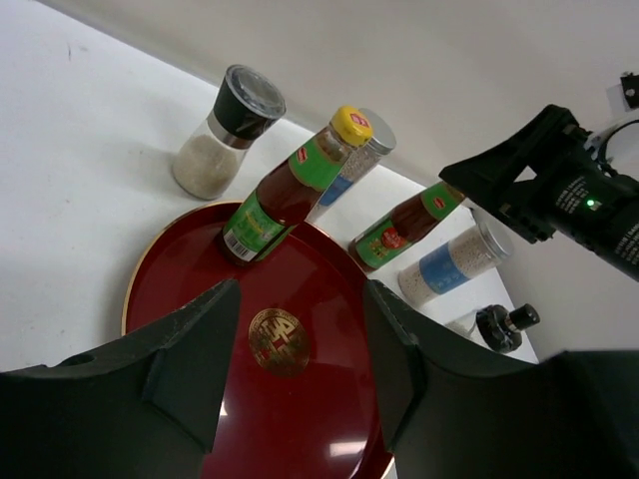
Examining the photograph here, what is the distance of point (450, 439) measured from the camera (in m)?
0.060

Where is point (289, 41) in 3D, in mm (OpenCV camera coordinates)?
(-32, -282, 535)

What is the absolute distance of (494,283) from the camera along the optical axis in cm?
77.0

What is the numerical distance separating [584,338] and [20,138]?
0.896 m

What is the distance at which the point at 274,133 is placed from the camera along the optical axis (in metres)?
0.568

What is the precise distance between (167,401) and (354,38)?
567 millimetres

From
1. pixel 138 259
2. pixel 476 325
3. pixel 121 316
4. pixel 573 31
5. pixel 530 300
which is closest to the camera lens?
pixel 121 316

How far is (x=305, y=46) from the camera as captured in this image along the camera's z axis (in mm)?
543

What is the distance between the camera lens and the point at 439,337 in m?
0.087

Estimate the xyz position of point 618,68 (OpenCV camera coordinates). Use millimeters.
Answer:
(502, -290, 632)

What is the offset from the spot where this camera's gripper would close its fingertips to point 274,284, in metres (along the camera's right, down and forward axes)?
(-0.036, 0.026, 0.264)

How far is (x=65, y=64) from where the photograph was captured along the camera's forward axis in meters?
0.400

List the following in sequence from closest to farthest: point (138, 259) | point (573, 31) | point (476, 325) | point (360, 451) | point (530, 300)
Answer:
point (138, 259), point (360, 451), point (476, 325), point (573, 31), point (530, 300)

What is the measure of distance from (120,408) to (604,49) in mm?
795

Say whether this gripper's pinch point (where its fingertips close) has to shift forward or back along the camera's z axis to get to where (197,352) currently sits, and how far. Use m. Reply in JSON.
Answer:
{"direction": "back", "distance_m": 0.049}

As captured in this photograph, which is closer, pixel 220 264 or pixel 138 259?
pixel 138 259

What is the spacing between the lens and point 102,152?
0.372 meters

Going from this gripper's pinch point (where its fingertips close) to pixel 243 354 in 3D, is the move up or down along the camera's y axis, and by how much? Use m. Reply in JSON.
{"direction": "down", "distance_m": 0.082}

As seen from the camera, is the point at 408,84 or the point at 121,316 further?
the point at 408,84

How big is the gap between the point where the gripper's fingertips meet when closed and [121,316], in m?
0.190

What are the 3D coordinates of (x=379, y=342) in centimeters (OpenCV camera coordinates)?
(2.0, 2.8, 11.3)

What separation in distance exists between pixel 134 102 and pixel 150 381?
43.7cm

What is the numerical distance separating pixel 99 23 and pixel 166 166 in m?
0.237

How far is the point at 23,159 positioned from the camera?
1.055 feet

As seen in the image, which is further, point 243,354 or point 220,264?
point 220,264

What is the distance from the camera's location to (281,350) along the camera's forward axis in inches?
14.81

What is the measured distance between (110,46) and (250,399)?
0.428 m
